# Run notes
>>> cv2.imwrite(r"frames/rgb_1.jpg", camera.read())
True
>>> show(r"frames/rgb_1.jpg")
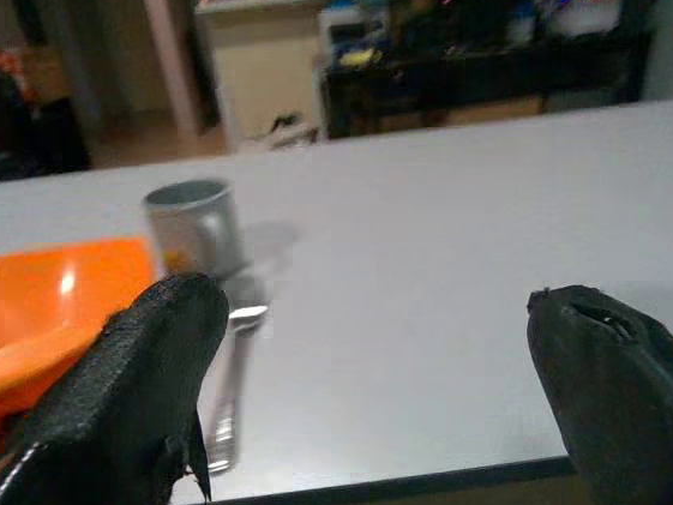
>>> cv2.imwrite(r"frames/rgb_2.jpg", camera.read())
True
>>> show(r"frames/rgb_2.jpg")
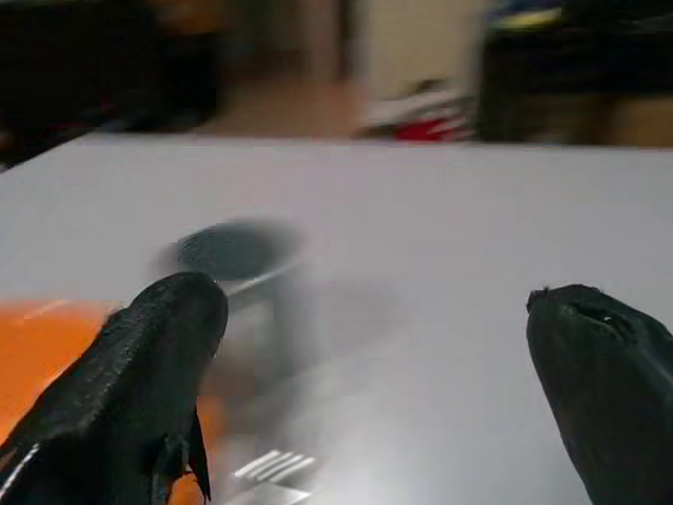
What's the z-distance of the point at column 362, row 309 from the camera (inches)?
14.3 inches, roughly.
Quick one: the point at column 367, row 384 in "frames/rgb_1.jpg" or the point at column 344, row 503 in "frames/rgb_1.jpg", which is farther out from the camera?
The point at column 367, row 384 in "frames/rgb_1.jpg", it's more distant.
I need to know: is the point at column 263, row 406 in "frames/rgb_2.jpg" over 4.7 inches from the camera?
Yes.
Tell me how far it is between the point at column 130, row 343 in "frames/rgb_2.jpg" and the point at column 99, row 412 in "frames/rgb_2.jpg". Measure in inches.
0.5 inches
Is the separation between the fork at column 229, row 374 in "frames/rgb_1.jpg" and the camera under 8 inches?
No.
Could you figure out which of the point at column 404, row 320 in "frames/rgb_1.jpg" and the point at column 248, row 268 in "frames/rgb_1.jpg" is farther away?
The point at column 248, row 268 in "frames/rgb_1.jpg" is deeper.
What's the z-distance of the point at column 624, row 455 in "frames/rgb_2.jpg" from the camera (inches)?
Roughly 2.8 inches from the viewpoint.
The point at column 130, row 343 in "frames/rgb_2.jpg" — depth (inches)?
2.7 inches from the camera.
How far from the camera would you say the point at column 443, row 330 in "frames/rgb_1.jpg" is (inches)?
Somewhere near 13.8 inches.
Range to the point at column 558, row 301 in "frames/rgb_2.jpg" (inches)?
Approximately 3.5 inches.
